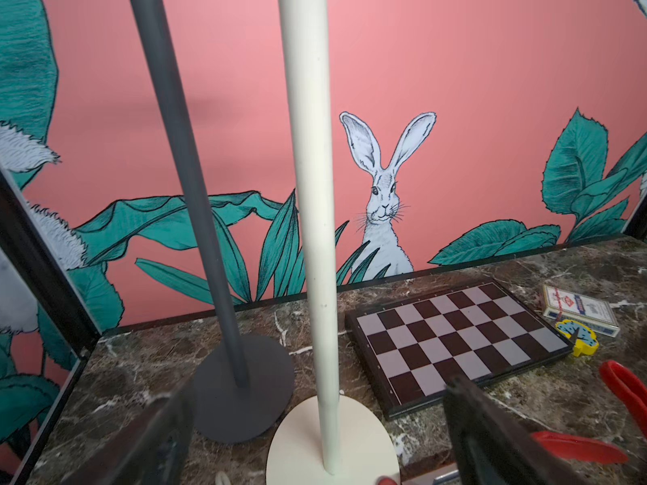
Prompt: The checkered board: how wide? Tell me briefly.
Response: About 14.6 cm, judging by the image.

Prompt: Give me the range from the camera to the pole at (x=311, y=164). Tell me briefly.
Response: Estimated at 12.5 cm.

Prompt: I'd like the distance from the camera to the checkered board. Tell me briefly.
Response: Maybe 39.2 cm.

